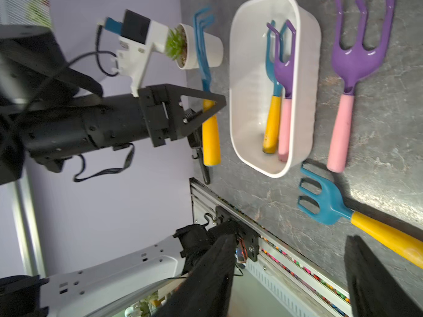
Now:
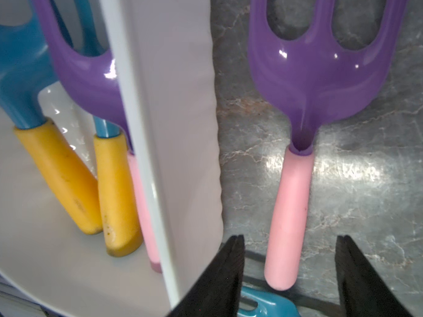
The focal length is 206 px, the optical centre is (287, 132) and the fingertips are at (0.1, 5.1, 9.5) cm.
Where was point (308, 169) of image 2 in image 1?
[350, 102]
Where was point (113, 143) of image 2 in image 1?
[278, 98]
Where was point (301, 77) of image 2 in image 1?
[349, 63]
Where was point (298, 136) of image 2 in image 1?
[347, 87]
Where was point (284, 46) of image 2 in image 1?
[343, 52]
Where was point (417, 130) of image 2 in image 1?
[402, 83]
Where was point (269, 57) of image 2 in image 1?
[339, 57]
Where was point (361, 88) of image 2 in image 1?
[373, 63]
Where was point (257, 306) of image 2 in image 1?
[320, 187]
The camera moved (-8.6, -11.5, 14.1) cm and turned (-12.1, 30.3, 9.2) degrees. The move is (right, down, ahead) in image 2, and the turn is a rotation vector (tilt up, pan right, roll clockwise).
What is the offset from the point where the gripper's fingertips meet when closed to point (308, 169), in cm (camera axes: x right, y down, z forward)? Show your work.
Same point in image 1: (350, 102)
Lens distortion: small
With the camera's turn undone = (350, 102) rotated by (12.1, -30.3, -9.2) degrees = (229, 54)
Disparity in y = 54 - 169 = -115 px
Pixels from centre = 54 - 132 = -78 px
Depth = (focal length × move down - pixels from centre × move ahead) / disparity = (206 × (-11.5) - (-78) × 14.1) / (-115) = (-2369 - (-1099.8)) / (-115) = -1269.2 / (-115) = 11.0 cm
Right of the camera = (x - centre x) × depth / focal length = (308 - 287) × 11.0 / 206 = 1.1 cm
Down from the camera = (y - centre y) × depth / focal length = (169 - 132) × 11.0 / 206 = 2.0 cm
From the fingertips = (right, down, depth) - fingertips = (1.1, 2.0, 11.0) - (0.1, 5.1, 9.5) = (1.0, -3.1, 1.5) cm
Would closing now pinch that exact spot? no
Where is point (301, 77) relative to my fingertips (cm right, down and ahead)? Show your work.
Same point in image 1: (349, 63)
Lens distortion: small
With the camera's turn undone = (349, 63) rotated by (12.1, -30.3, -9.2) degrees = (221, 9)
Disparity in x = 221 - 301 = -80 px
Pixels from centre = 221 - 287 = -66 px
Depth = (focal length × move right - pixels from centre × move ahead) / disparity = (206 × (-8.6) - (-66) × 14.1) / (-80) = (-1771.6 - (-930.6)) / (-80) = -841 / (-80) = 10.5 cm
Right of the camera ≈ 0.7 cm
Down from the camera ≈ -2.6 cm
From the fingertips = (right, down, depth) - fingertips = (0.7, -2.6, 10.5) - (0.1, 5.1, 9.5) = (0.6, -7.7, 1.0) cm
Would closing now pinch that exact spot? no
